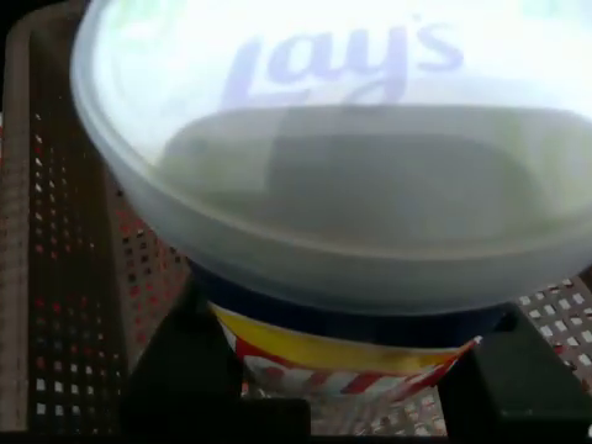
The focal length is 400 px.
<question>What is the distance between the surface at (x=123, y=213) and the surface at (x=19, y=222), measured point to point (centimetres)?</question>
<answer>8.8 cm.</answer>
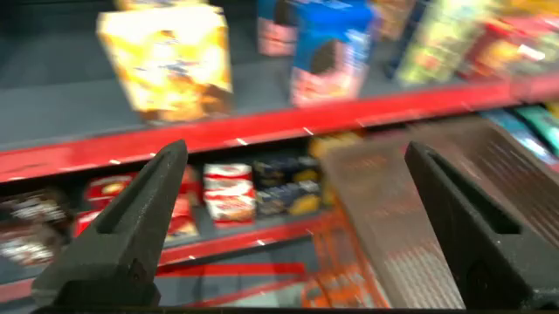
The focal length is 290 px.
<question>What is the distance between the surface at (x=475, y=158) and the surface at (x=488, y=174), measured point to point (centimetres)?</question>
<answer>3.6 cm.</answer>
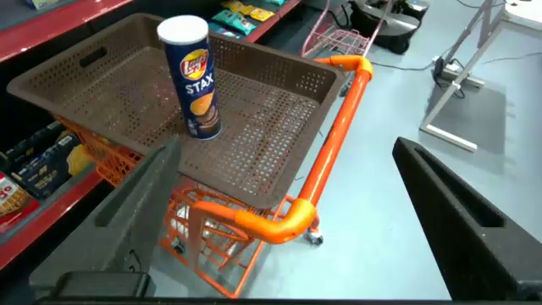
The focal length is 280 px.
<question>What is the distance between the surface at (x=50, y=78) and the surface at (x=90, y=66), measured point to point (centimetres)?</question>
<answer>8.0 cm.</answer>
